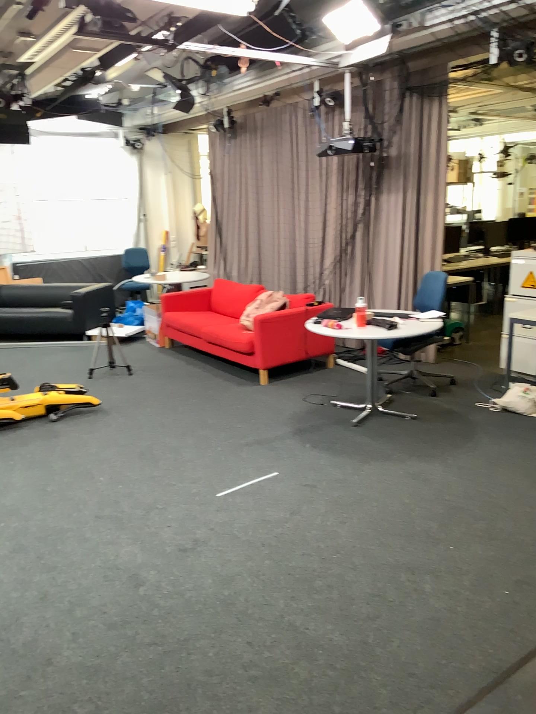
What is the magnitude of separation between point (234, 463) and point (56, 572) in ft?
4.45

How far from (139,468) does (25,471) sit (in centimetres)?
73

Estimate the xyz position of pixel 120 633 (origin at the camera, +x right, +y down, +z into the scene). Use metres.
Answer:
(-0.57, 1.10, 2.30)

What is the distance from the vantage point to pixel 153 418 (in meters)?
4.64

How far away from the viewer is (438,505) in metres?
3.17

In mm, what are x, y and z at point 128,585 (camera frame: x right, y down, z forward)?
(-602, 1029, 2584)

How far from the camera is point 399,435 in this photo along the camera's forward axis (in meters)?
4.13

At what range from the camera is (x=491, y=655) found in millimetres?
2129

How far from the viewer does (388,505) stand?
126 inches

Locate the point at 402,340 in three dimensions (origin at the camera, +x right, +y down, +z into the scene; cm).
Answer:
(95, -6, 417)

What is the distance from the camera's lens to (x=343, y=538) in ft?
9.50

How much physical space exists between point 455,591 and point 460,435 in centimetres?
176

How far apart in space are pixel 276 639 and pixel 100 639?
673 millimetres

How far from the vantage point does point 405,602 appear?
2.41 meters

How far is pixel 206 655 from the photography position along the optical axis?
2.17 m

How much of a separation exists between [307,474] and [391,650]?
149cm

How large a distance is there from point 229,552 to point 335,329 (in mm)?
1948

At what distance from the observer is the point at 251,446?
13.3ft
